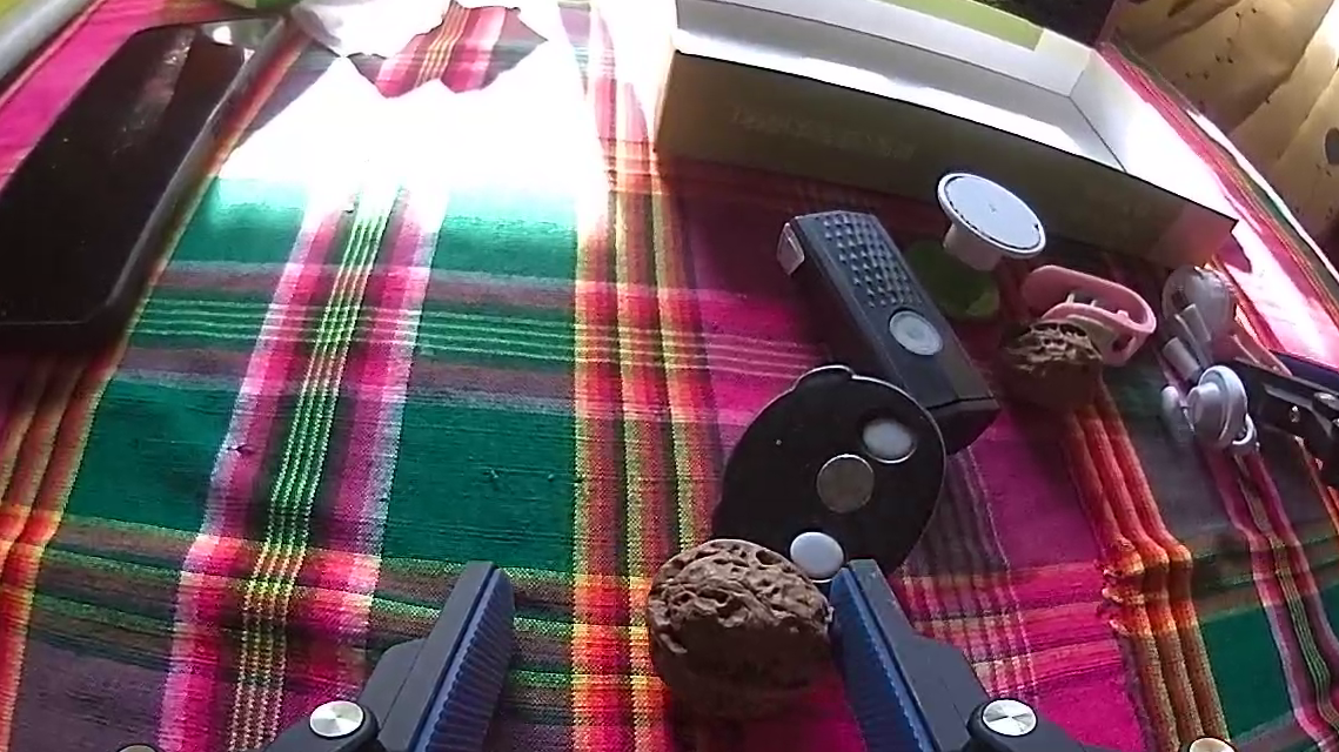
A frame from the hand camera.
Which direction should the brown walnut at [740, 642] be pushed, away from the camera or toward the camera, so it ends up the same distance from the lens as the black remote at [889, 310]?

Away from the camera

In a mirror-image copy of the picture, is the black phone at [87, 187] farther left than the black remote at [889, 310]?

No

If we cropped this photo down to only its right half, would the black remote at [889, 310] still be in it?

Yes

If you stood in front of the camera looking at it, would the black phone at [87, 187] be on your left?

No

